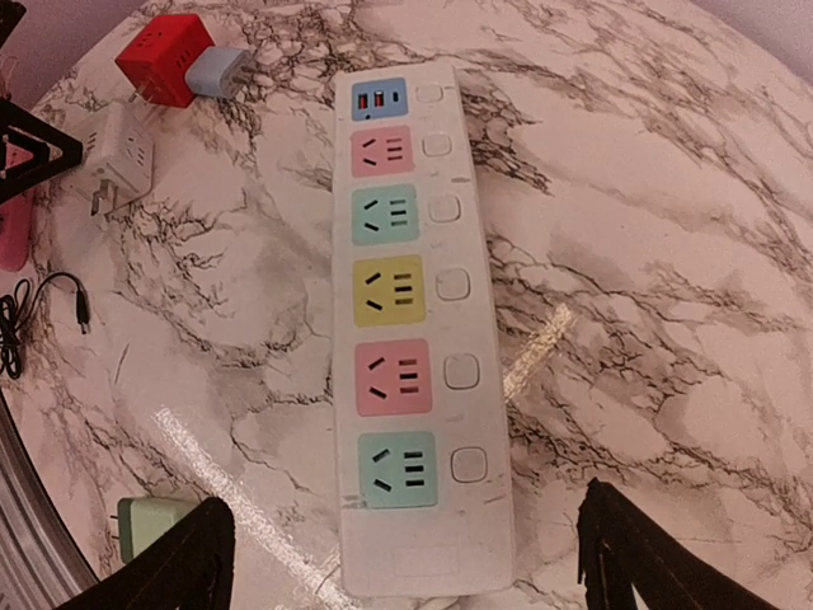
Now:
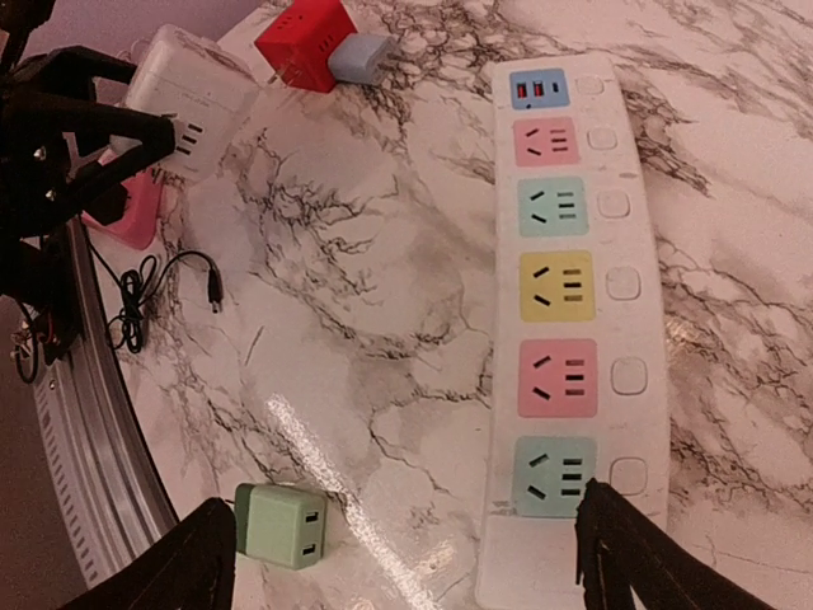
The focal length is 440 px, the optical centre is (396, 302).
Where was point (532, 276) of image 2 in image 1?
[365, 282]
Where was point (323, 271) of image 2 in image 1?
[179, 287]
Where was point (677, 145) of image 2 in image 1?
[518, 146]
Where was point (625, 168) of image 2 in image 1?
[458, 173]
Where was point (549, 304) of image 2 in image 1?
[381, 308]
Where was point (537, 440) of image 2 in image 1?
[378, 436]
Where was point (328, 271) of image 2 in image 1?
[184, 286]
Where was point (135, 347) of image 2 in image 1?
[14, 373]
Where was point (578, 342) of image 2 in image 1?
[410, 342]
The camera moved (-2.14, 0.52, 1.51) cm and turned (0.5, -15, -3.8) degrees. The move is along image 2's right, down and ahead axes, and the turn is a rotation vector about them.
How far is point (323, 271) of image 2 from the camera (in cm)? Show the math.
In image 1: (179, 287)
Lens distortion: too large to triangulate
Depth by eye ≈ 27.3 cm
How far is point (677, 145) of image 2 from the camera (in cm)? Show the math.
In image 1: (518, 146)
Lens distortion: too large to triangulate
Depth by eye ≈ 21.8 cm
